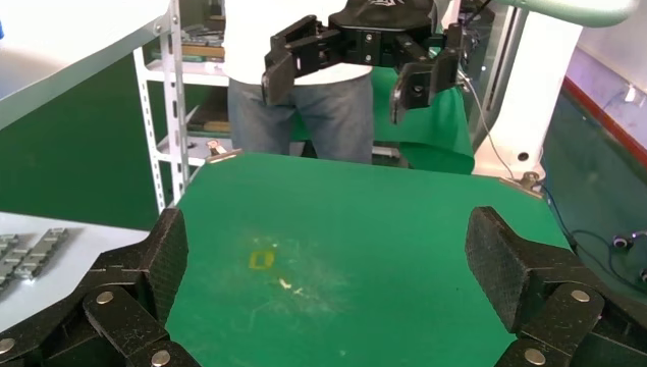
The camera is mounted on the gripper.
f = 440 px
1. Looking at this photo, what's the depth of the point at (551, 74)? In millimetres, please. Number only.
1618
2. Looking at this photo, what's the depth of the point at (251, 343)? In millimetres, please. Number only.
457
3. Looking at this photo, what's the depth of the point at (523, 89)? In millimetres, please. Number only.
1659
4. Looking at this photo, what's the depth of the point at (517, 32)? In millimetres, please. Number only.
1632
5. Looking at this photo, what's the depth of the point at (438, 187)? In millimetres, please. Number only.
745
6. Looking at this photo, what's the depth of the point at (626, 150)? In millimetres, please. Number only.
2766
